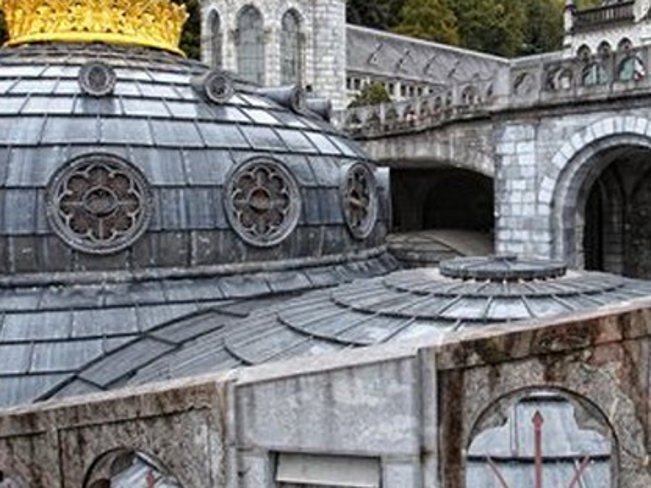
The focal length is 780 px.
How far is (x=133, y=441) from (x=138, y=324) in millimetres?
6358

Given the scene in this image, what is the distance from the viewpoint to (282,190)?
41.2 ft

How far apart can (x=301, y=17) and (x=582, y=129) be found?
28821mm

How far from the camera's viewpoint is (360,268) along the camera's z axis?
45.2 feet

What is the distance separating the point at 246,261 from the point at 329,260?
5.07 ft

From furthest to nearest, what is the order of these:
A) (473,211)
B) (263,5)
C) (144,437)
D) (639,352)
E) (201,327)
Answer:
(263,5) → (473,211) → (201,327) → (144,437) → (639,352)

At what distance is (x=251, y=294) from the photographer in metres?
12.1

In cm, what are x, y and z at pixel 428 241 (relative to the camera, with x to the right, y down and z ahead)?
(327, -8, 2419)

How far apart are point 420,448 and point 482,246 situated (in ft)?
69.8

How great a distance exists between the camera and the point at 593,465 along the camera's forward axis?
20.2ft

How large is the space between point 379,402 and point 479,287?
4.48m

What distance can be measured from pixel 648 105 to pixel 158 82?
10.1 m

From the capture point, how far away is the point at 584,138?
17225mm

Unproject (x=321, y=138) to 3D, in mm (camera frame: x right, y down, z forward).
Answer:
(-15, -1862, 13818)

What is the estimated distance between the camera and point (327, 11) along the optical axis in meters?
44.3

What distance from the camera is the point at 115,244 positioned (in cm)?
1154

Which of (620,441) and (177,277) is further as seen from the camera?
(177,277)

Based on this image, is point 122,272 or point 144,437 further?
point 122,272

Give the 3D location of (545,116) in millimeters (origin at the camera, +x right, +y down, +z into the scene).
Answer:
(5262, -3043, 17992)

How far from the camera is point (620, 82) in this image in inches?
646

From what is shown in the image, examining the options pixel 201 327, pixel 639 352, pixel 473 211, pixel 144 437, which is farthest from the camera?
pixel 473 211

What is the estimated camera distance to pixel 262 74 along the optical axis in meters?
43.4

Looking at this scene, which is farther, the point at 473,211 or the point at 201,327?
the point at 473,211
